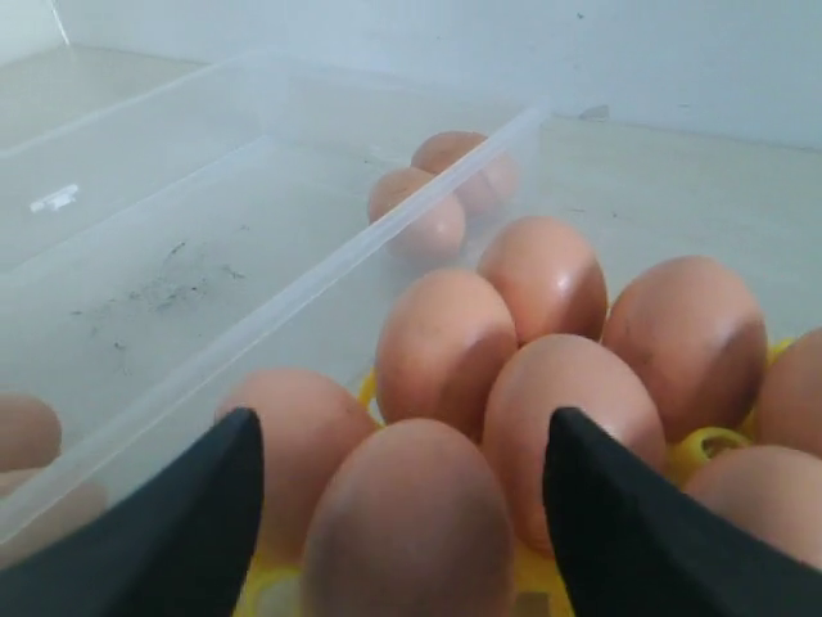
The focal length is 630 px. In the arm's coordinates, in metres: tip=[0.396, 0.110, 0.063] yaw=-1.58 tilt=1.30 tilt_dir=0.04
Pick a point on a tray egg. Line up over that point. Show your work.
Tray egg: at (407, 516)
Where the gripper would land: (406, 451)
Offset right in the image ≈ -0.001 m
Offset up in the image ≈ -0.013 m
Image right, in the arm's axes = (cos(yaw), sin(yaw)) = (cos(-1.58), sin(-1.58)) = (-0.009, -1.000)
Image up, in the arm's axes = (-sin(yaw), cos(yaw)) = (1.000, -0.009)
Move = offset right * image right + offset up * image up = -0.001 * (-0.009, -1.000) + (-0.013) * (1.000, -0.009) = (-0.013, 0.001) m
New position = tip + move = (0.396, 0.110) + (-0.013, 0.001) = (0.383, 0.111) m
Length of the move = sqrt((-0.013)^2 + 0.001^2) = 0.013 m
Lined up to begin with (within 0.02 m)? 0.013 < 0.02, so yes
